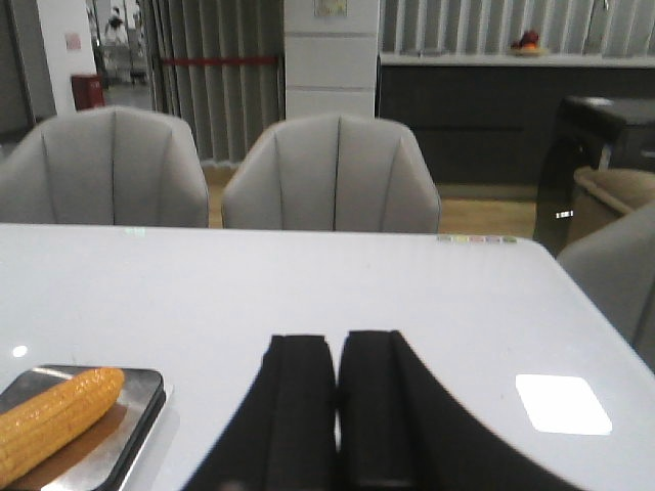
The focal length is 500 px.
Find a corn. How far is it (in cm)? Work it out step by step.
Location: (35, 429)
Edges: (37, 396), (69, 441)
Size in pixels = sqrt((69 - 37)^2 + (441 - 396)^2) = 55 px
Actual size: about 4.2 cm
Distance from the camera = focal length * actual size / size in pixels = 500 * 4.2 / 55 = 38.2 cm
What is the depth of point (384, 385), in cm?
9.6
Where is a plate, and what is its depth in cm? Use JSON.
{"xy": [96, 460], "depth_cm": 38.2}
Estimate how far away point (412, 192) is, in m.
1.073
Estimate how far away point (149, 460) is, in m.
0.428
